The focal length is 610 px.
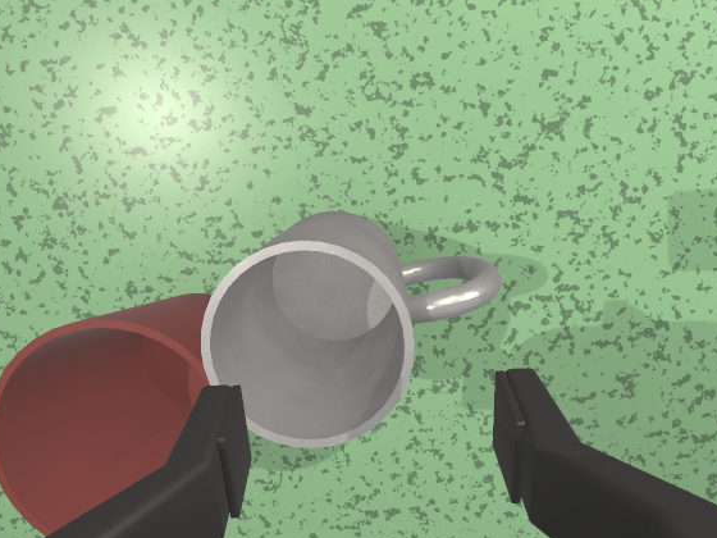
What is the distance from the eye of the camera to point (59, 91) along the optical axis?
293 millimetres

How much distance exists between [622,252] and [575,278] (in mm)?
25

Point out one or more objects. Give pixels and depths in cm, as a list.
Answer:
- mug [328,327]: 30.4 cm
- cup [95,407]: 26.9 cm

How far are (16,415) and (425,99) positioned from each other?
217 mm

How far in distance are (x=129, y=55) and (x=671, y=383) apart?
31.1 centimetres

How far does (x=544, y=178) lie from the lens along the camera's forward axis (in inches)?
11.46

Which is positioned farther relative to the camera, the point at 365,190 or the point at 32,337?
the point at 32,337

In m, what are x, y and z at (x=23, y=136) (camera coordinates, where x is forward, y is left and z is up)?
(0.298, 0.165, 0.065)

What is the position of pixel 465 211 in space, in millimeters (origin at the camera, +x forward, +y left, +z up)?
(295, -52, 28)

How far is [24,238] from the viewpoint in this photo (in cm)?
30.7

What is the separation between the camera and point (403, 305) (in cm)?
18.8

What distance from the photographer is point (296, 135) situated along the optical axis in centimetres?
29.2

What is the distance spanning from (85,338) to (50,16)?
0.16 meters

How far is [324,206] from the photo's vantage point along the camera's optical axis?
29.8 cm

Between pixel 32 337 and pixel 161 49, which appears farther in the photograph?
pixel 32 337

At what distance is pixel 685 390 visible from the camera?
306mm

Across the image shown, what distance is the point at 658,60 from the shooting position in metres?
0.28
